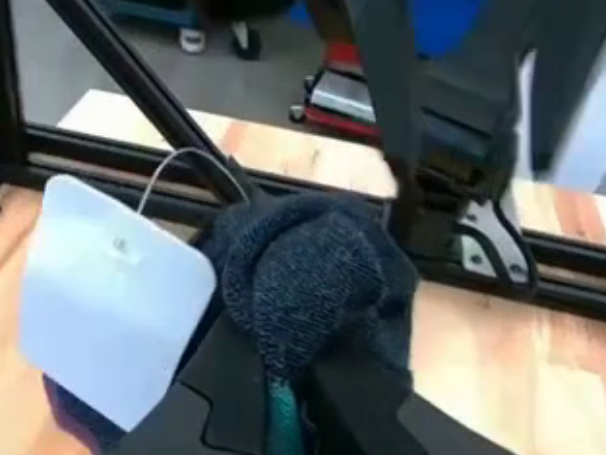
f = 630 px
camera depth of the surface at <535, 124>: 13.6 centimeters
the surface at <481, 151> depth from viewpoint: 44.1 centimeters
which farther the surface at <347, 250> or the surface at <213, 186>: The surface at <213, 186>
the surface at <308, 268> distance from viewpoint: 9.2 centimeters
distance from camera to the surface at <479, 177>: 46.1 centimeters
